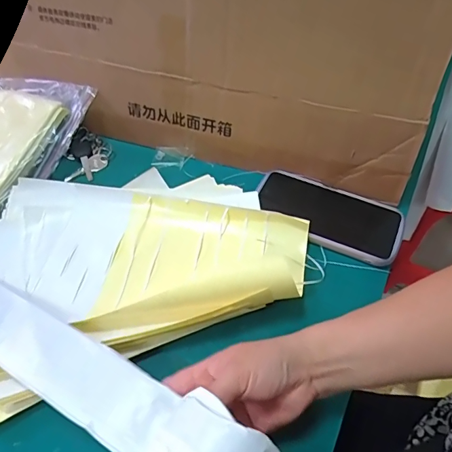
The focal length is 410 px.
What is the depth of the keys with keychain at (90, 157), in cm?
55.7
